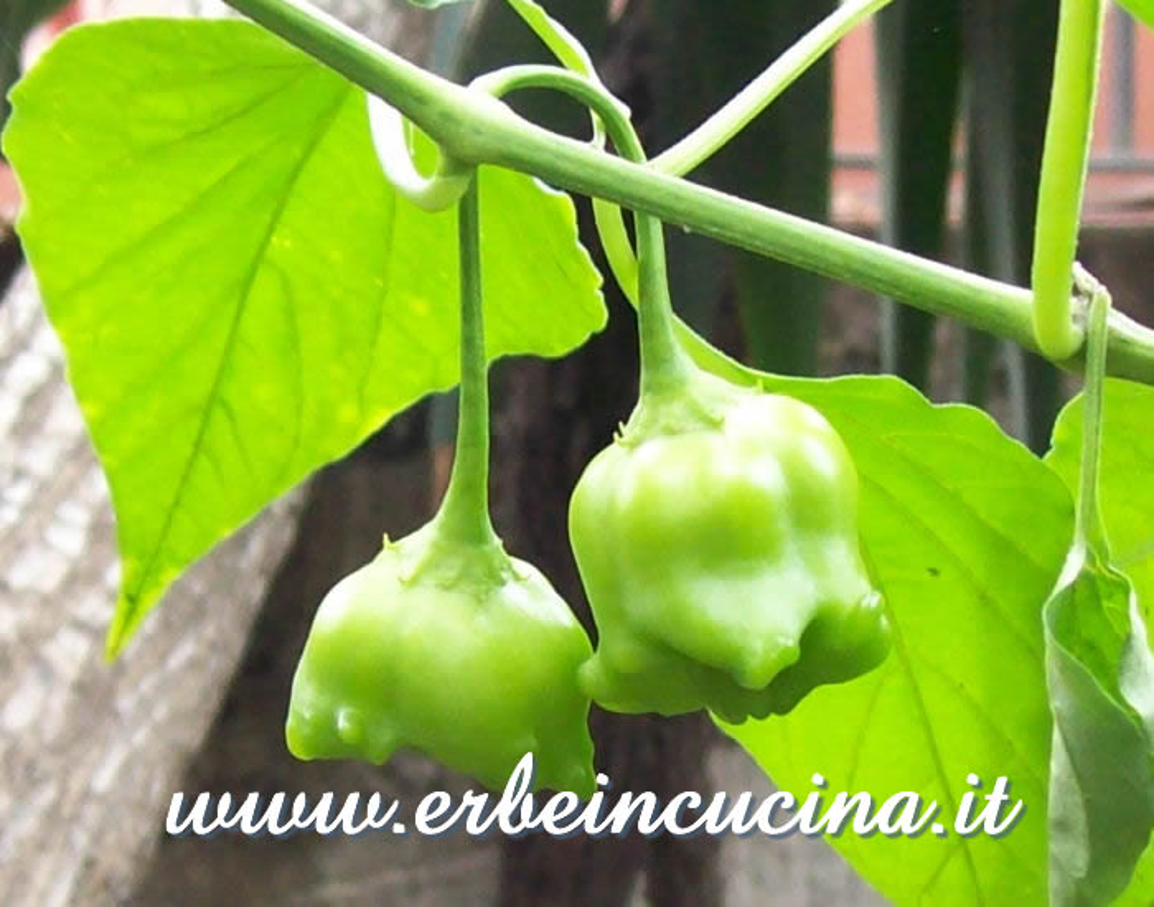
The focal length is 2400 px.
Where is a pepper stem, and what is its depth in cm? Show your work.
Location: (473, 391)
Edges: (470, 543), (473, 177)
Span in the image = sqrt((473 - 470)^2 + (543 - 177)^2) = 366 px
Actual span ≈ 4.5 cm
Distance = focal length * actual span / span in the image = 2400 * 4.5 / 366 = 29.5 cm
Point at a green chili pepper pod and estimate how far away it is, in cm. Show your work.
Location: (724, 558)
Edges: (711, 380), (734, 719)
Span in the image = sqrt((734 - 711)^2 + (719 - 380)^2) = 340 px
Actual span ≈ 3.9 cm
Distance = focal length * actual span / span in the image = 2400 * 3.9 / 340 = 27.5 cm
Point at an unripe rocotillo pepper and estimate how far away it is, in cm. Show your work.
Location: (449, 630)
Edges: (449, 764), (473, 185)
Span in the image = sqrt((473 - 449)^2 + (764 - 185)^2) = 579 px
Actual span ≈ 6.9 cm
Distance = focal length * actual span / span in the image = 2400 * 6.9 / 579 = 28.6 cm
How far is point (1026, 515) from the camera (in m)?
0.344
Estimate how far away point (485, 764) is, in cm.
28.4
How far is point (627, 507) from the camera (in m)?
0.274
